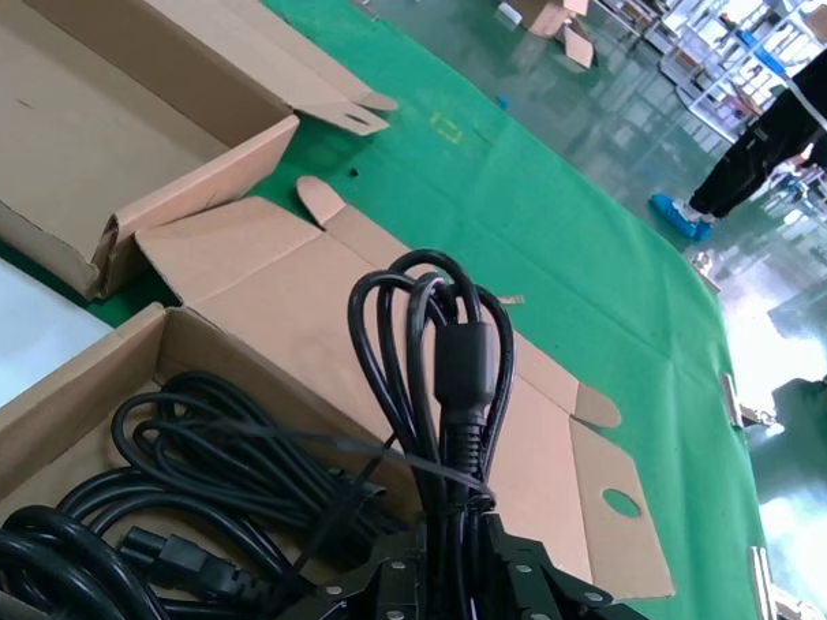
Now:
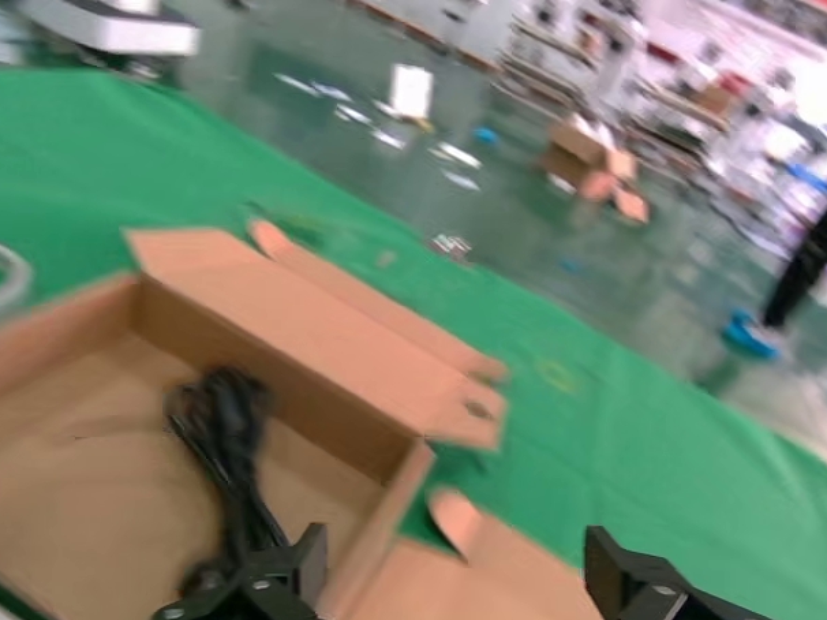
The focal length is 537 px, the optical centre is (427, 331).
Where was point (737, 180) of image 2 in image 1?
[688, 41]
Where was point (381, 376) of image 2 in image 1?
[258, 64]
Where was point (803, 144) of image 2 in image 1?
[759, 7]
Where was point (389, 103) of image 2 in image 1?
out of view
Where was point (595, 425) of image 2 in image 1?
[475, 173]
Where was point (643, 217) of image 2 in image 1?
[586, 63]
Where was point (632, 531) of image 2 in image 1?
[487, 252]
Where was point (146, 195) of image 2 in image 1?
out of view
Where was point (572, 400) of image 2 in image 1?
[457, 151]
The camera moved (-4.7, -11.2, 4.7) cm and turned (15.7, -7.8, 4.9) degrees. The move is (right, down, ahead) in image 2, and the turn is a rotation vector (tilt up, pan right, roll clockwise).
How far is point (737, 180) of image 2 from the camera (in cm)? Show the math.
In image 1: (688, 41)
Lens distortion: small
With the camera's turn undone = (688, 41) rotated by (-15.7, 7.8, -4.9) degrees = (731, 174)
Parallax in x = 731 - 737 = -6 px, too small to triangulate
Depth by eye ~ 610.6 cm
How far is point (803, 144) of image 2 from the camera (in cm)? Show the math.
In image 1: (759, 7)
Lens distortion: small
With the camera's turn undone = (759, 7) rotated by (-15.7, 7.8, -4.9) degrees = (795, 136)
Parallax in x = 795 - 803 = -8 px, too small to triangulate
Depth by eye ~ 568.4 cm
